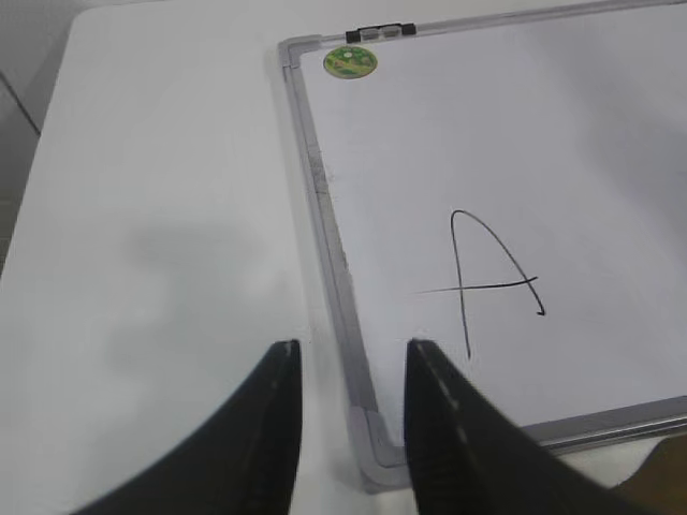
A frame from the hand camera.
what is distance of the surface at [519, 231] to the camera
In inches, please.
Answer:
around 16.5 inches
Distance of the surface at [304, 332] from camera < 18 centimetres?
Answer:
no
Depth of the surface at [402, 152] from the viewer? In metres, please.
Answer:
around 0.475 metres
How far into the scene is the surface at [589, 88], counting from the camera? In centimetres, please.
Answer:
around 51.9 centimetres
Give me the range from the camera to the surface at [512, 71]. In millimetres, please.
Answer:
around 540 millimetres
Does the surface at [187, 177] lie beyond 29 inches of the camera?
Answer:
no
